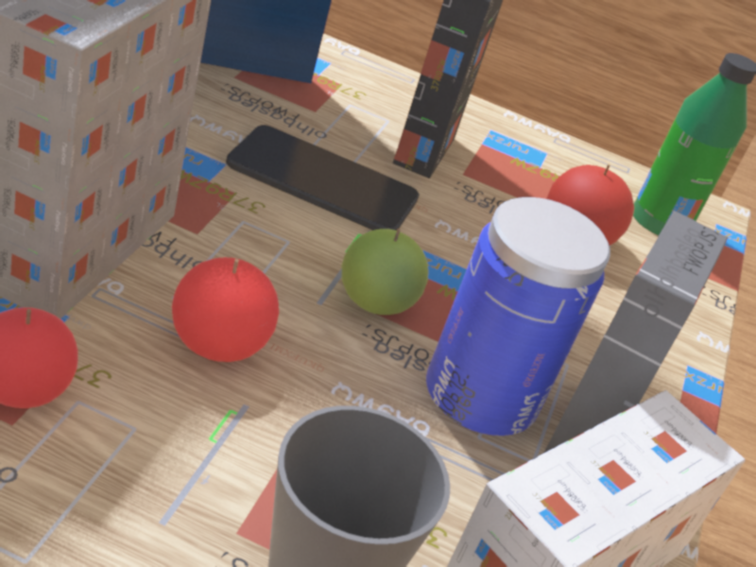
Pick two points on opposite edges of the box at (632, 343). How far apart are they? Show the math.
Actual span: about 3.9 cm
Opposite edges: (606, 330), (664, 359)
Span in pixels = sqrt((664 - 606)^2 + (359 - 330)^2) = 65 px
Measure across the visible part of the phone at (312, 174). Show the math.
Actual span: about 15.7 cm
Opposite edges: (239, 143), (407, 214)
Span in pixels = sqrt((407 - 239)^2 + (214 - 143)^2) = 182 px
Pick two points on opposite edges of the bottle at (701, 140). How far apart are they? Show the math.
Actual span: about 17.6 cm
Opposite edges: (655, 234), (744, 55)
Span in pixels = sqrt((744 - 655)^2 + (234 - 55)^2) = 200 px
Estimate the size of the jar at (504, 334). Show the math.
Actual span: about 16.3 cm
Opposite edges: (461, 424), (567, 206)
Span in pixels = sqrt((567 - 461)^2 + (424 - 206)^2) = 242 px
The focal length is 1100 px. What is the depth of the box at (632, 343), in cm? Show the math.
Distance = focal length * actual span / span in pixels = 1100 * 3.9 / 65 = 66.0 cm
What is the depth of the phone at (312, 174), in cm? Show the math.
Distance = focal length * actual span / span in pixels = 1100 * 15.7 / 182 = 94.9 cm
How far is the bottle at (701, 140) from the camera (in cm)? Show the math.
Distance = focal length * actual span / span in pixels = 1100 * 17.6 / 200 = 96.8 cm
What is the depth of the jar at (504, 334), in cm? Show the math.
Distance = focal length * actual span / span in pixels = 1100 * 16.3 / 242 = 74.1 cm
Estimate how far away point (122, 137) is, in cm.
70.2
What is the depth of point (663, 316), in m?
0.657
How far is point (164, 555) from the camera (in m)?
0.614
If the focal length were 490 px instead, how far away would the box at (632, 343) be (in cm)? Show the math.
Distance = focal length * actual span / span in pixels = 490 * 3.9 / 65 = 29.4 cm
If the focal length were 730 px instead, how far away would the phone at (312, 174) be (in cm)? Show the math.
Distance = focal length * actual span / span in pixels = 730 * 15.7 / 182 = 63.0 cm
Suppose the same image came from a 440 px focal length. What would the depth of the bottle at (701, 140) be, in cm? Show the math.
Distance = focal length * actual span / span in pixels = 440 * 17.6 / 200 = 38.7 cm
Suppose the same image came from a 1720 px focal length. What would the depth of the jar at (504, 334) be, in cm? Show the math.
Distance = focal length * actual span / span in pixels = 1720 * 16.3 / 242 = 115.9 cm
